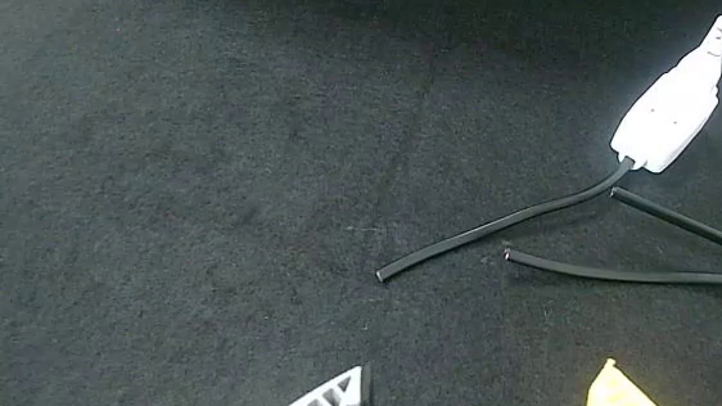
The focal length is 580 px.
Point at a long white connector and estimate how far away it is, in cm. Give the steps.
Location: (669, 114)
Edge pixels: (663, 76), (710, 116)
Span in the image = sqrt((710 - 663)^2 + (116 - 76)^2) = 62 px
Physical span ≈ 2.8 cm
Distance = focal length * physical span / span in the image = 580 * 2.8 / 62 = 26.2 cm
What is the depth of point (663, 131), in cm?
26.4
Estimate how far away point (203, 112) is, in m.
0.275
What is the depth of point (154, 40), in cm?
29.7
